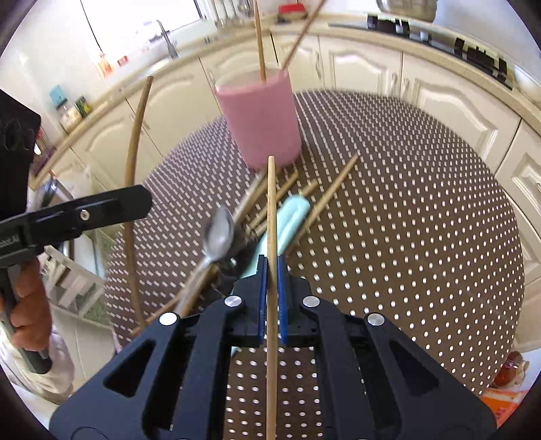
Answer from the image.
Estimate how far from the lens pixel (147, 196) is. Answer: 4.1 inches
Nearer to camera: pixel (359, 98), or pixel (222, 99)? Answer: Pixel (222, 99)
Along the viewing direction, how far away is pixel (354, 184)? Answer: 8.4 inches
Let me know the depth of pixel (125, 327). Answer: 6.3 inches
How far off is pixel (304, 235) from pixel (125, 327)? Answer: 8.8 inches
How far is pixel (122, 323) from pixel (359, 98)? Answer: 19.5 inches
